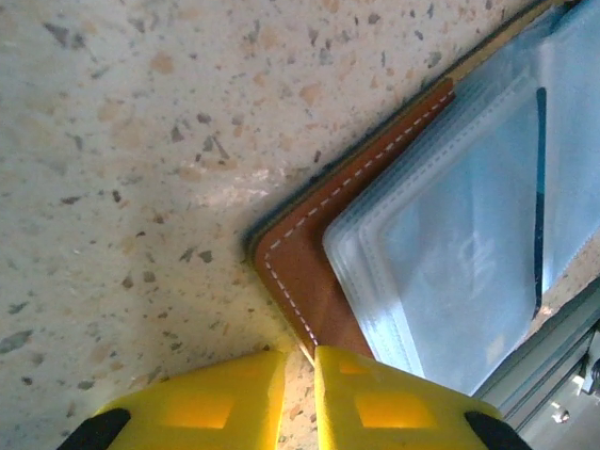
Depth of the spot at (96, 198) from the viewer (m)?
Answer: 0.056 m.
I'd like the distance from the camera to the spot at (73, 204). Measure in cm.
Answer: 5.4 cm.
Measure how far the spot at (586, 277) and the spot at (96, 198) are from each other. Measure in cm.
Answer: 25.3 cm.
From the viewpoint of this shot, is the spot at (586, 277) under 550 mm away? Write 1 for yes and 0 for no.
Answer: 1
